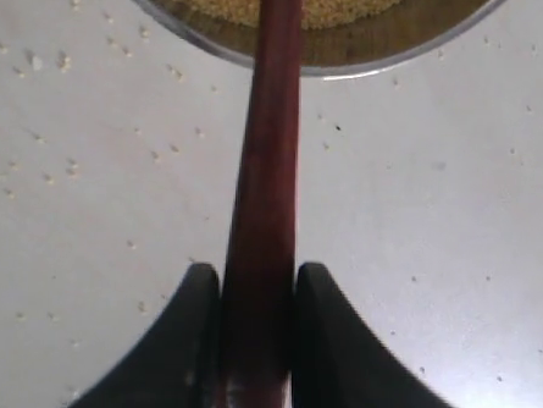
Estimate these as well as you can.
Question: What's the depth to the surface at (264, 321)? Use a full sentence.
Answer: Seen from the camera, the surface at (264, 321) lies at a depth of 4.2 in.

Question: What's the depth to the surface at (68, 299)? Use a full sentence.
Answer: Seen from the camera, the surface at (68, 299) lies at a depth of 8.9 in.

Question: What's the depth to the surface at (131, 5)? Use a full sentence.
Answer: Seen from the camera, the surface at (131, 5) lies at a depth of 7.2 in.

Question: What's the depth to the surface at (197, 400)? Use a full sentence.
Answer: Seen from the camera, the surface at (197, 400) lies at a depth of 3.0 in.

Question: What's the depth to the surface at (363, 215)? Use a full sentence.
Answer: Seen from the camera, the surface at (363, 215) lies at a depth of 10.1 in.

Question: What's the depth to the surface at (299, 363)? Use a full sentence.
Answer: Seen from the camera, the surface at (299, 363) lies at a depth of 4.1 in.

